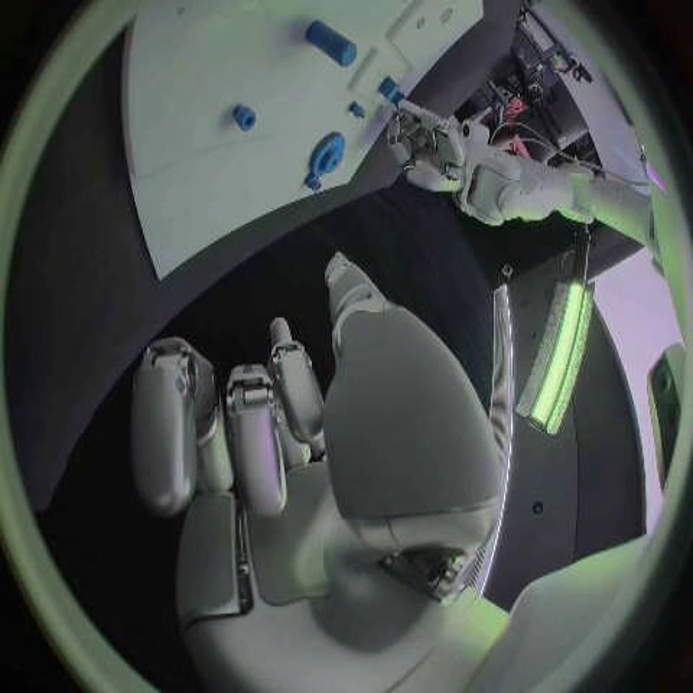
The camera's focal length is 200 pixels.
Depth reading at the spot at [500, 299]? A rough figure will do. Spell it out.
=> eighty-two inches
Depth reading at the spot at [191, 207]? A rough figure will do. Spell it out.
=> five inches
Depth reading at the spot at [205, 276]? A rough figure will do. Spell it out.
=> ten inches
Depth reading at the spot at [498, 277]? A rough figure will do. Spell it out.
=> eighty-seven inches
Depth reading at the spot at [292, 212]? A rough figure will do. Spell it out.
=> thirteen inches
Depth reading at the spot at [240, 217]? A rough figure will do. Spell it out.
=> eight inches
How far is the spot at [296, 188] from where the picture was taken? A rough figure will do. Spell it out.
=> ten inches
